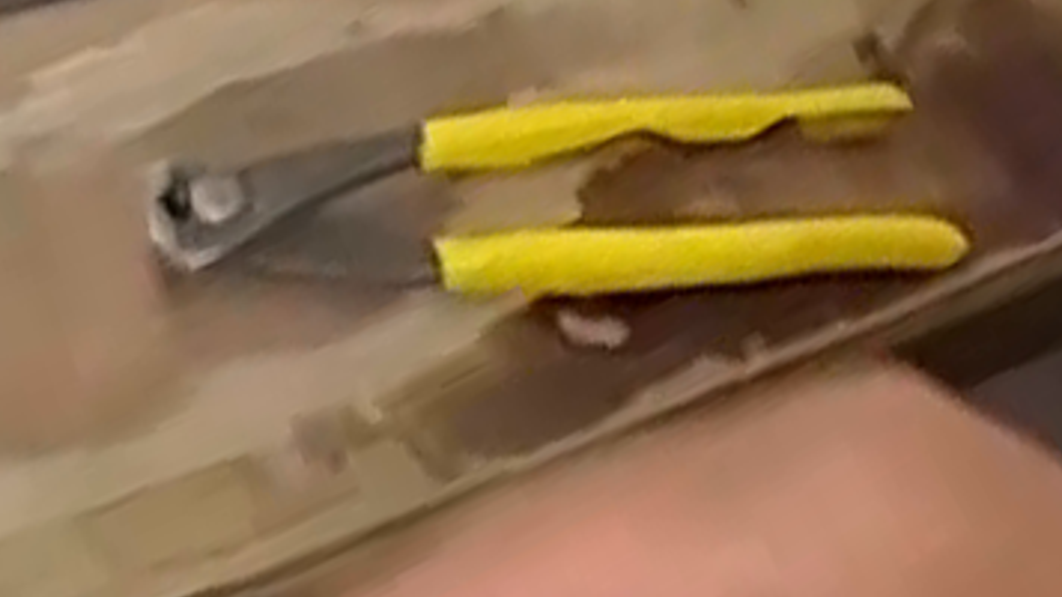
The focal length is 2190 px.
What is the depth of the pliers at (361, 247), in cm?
45.7
